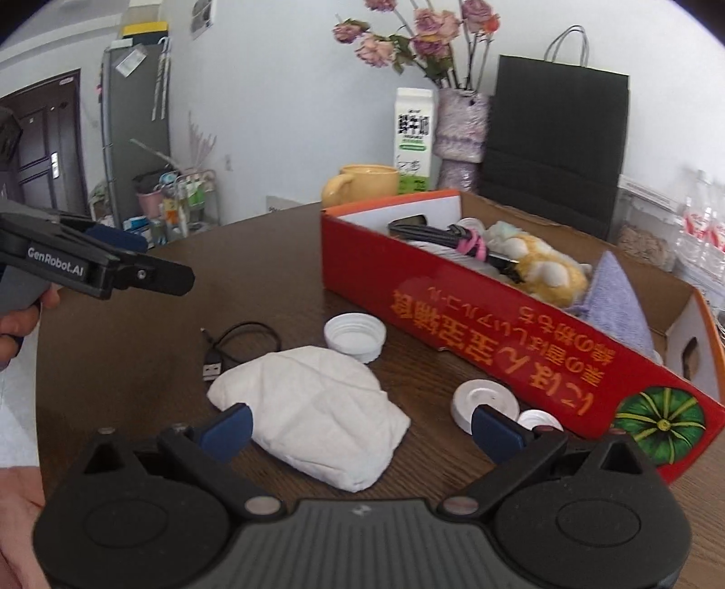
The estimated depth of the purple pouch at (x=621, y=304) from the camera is 19.4 cm.
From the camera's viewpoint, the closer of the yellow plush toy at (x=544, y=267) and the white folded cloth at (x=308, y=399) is the white folded cloth.
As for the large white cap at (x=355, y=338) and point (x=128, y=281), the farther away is the large white cap at (x=355, y=338).
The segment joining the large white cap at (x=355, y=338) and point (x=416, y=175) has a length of 50.1 cm.
